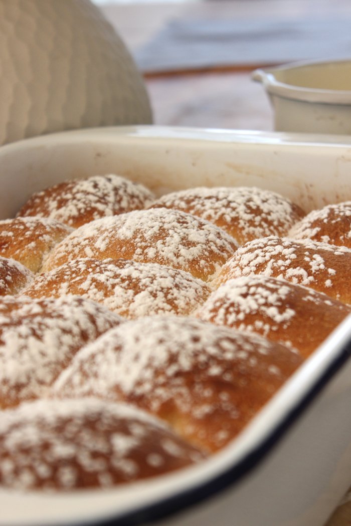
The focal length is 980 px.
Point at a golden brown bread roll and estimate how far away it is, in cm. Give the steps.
Location: (182, 375)
Edge pixels: (68, 366), (283, 381)
Size in pixels = sqrt((283 - 68)^2 + (381 - 366)^2) = 216 px
True size: about 6.8 cm
Depth = focal length * true size / size in pixels = 980 * 6.8 / 216 = 30.9 cm
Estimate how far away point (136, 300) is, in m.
0.387
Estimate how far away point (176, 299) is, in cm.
38.8
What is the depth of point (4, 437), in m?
0.273
